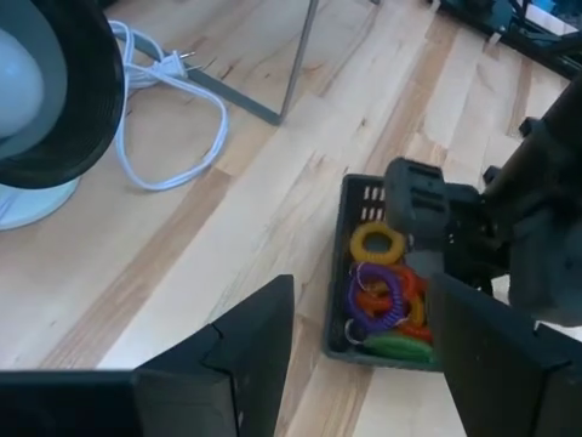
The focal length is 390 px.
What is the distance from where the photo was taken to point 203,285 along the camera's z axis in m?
0.308

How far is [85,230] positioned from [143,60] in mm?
194

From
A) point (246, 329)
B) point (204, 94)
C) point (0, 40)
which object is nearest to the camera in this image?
point (246, 329)

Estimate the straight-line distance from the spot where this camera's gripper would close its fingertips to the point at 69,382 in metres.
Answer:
0.082

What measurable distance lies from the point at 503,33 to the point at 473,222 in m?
0.499

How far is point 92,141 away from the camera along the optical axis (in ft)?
0.831

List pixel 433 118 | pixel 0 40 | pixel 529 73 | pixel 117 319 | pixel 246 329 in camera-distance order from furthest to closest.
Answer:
pixel 529 73
pixel 433 118
pixel 117 319
pixel 0 40
pixel 246 329

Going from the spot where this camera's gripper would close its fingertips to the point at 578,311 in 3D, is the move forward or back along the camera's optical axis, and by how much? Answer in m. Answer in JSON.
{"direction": "forward", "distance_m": 0.071}

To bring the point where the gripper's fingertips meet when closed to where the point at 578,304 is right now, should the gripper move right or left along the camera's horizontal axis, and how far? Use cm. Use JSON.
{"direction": "right", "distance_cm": 12.0}

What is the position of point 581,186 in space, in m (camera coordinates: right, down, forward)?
(0.150, -0.017, 0.188)

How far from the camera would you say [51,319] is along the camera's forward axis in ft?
0.910

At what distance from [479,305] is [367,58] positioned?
48.0 centimetres

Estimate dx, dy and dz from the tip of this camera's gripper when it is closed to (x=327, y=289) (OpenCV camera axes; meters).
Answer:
(0.010, 0.039, 0.218)

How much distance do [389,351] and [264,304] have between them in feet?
0.731

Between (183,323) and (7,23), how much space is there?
0.205 metres

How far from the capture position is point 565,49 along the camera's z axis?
573 mm

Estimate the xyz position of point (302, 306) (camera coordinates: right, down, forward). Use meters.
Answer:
(0.010, 0.070, 0.315)

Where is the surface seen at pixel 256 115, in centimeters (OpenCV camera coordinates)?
(-3.4, -10.5, 40.8)

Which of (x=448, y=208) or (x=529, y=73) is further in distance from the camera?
(x=529, y=73)

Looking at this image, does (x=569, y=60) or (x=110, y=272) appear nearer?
(x=110, y=272)

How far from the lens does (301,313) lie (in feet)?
1.023

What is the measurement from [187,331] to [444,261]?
18.6 cm

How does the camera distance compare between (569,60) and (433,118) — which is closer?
(433,118)

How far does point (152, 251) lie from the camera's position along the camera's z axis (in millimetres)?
314

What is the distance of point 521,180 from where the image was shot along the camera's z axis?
217 mm

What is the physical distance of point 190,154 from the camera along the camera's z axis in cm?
36.7

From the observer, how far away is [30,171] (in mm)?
221
